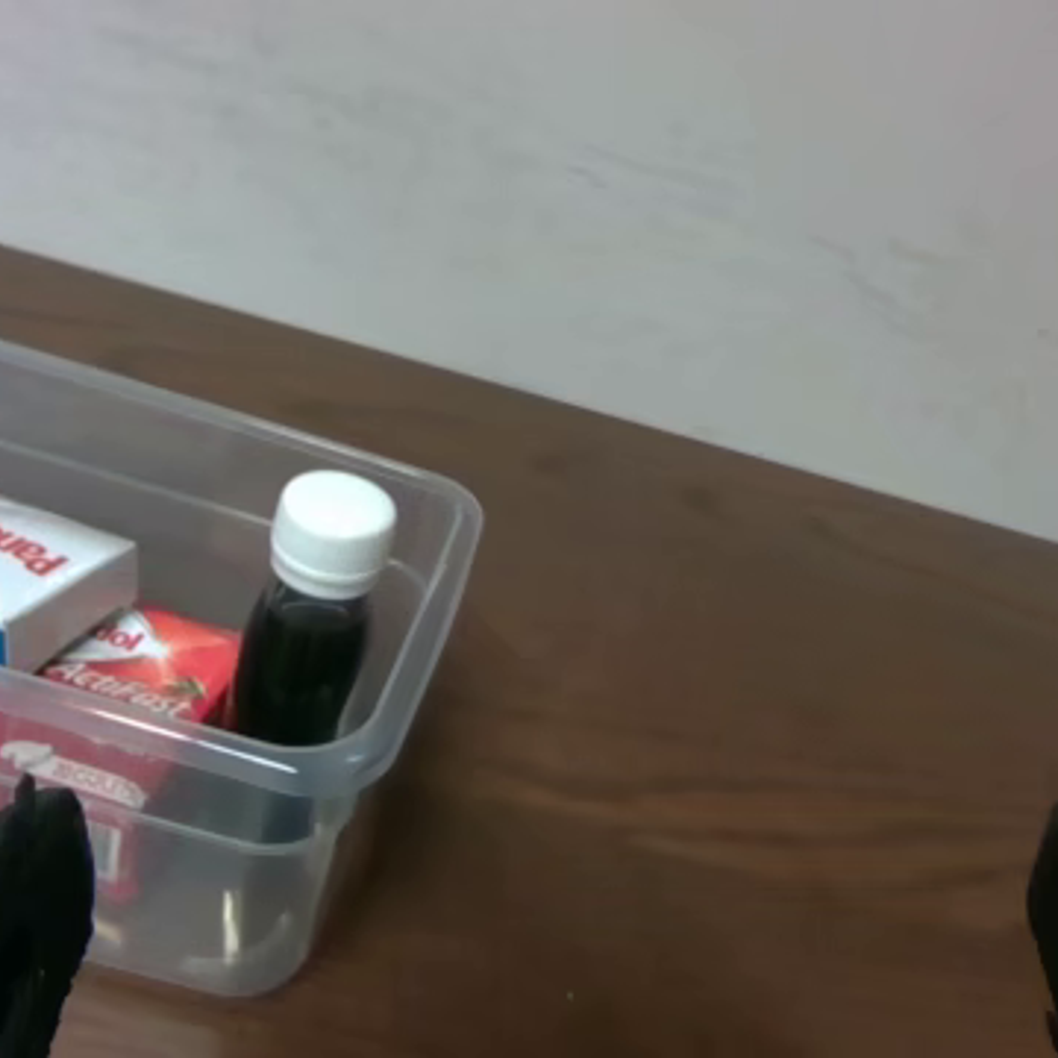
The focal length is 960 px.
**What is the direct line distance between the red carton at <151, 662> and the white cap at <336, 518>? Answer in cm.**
Around 8.8 cm.

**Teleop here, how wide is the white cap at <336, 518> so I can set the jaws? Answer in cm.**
Around 2.8 cm.

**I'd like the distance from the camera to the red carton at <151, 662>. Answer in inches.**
Around 10.9 in.

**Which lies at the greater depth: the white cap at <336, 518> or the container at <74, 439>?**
The container.

